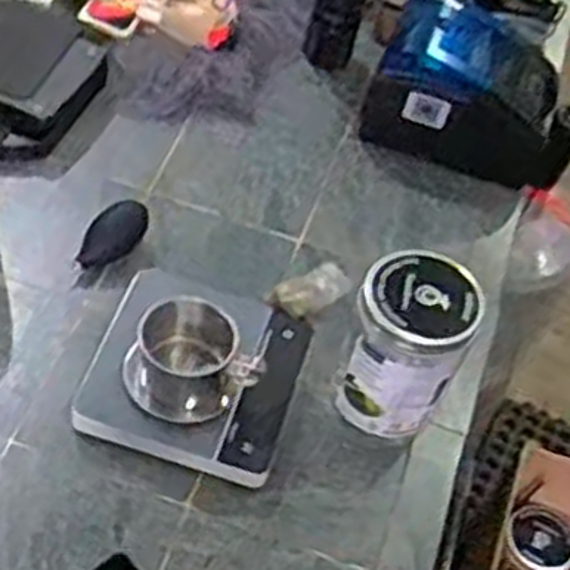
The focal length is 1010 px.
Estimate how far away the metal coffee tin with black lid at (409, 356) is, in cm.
78.0
